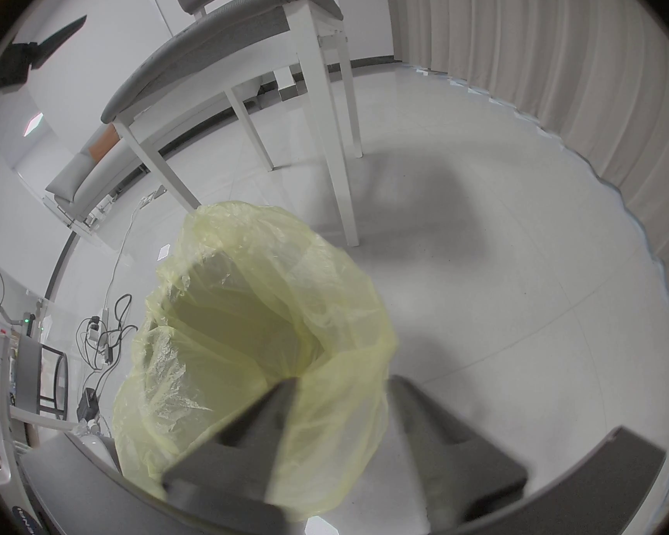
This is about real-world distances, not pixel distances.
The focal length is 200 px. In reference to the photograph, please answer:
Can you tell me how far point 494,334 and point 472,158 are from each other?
563 mm

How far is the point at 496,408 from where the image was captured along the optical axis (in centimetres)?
23.1

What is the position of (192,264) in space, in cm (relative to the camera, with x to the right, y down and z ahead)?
(-14.3, -0.4, 17.8)

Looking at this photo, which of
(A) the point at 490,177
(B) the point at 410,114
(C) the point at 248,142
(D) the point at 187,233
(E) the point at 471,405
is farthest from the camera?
(C) the point at 248,142

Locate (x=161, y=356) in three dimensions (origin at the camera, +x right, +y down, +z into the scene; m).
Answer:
(-0.165, 0.082, 0.144)

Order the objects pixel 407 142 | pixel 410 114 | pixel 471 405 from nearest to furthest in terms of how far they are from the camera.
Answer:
1. pixel 471 405
2. pixel 407 142
3. pixel 410 114

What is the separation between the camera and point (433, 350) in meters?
0.311

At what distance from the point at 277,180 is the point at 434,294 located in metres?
0.603

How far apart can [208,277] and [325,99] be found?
0.795 feet

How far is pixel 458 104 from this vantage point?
78.6 cm

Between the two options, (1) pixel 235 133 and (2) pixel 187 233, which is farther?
(1) pixel 235 133

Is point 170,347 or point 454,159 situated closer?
point 170,347

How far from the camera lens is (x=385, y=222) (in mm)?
467

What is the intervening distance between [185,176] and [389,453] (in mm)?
1434

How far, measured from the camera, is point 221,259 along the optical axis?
180mm

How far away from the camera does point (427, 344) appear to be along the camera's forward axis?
12.50 inches

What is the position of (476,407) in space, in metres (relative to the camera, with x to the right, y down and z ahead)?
(0.236, 0.232, 0.244)

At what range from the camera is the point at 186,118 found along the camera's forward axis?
1.114 metres

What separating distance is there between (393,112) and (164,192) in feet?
4.345

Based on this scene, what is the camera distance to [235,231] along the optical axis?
16.3cm

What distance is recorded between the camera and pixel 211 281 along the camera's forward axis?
18.9 cm

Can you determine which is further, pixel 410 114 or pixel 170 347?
pixel 410 114

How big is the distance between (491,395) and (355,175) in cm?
63.3
